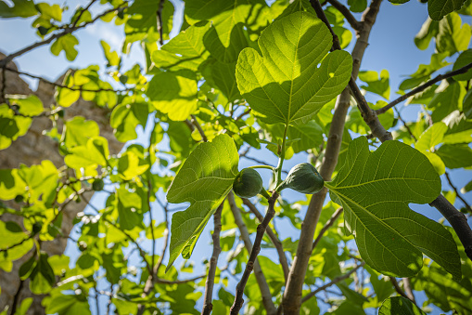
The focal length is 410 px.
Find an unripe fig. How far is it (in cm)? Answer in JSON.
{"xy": [303, 179], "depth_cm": 35.9}
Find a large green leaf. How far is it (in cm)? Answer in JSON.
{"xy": [390, 211], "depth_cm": 36.6}
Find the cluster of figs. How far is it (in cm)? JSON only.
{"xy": [292, 181], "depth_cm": 36.3}
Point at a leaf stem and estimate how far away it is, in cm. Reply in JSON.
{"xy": [281, 157], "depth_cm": 39.5}
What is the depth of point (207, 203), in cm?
37.8
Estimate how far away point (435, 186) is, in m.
0.352
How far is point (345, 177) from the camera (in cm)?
38.0
